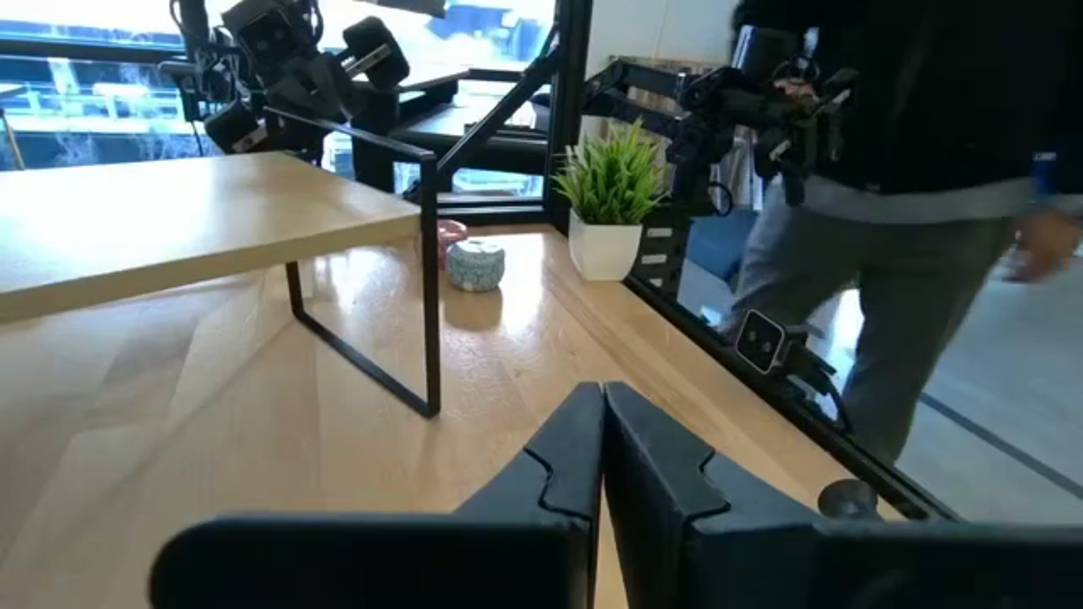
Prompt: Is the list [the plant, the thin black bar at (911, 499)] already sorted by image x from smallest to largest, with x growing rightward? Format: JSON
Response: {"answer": "yes"}

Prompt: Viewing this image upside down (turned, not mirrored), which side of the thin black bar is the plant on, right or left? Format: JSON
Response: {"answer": "right"}

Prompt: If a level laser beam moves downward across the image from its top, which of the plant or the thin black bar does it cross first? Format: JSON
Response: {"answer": "the plant"}

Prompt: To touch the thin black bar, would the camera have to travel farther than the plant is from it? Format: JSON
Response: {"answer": "no"}

